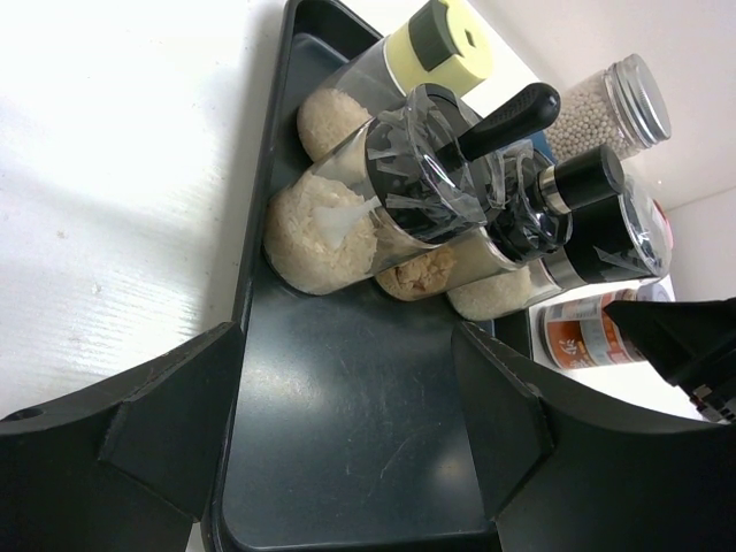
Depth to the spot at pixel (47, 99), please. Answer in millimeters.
186

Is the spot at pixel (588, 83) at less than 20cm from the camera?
No.

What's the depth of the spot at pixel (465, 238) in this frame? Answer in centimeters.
22.8

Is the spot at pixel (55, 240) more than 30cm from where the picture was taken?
No.

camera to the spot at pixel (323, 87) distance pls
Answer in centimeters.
26.0

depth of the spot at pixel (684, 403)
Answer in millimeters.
628

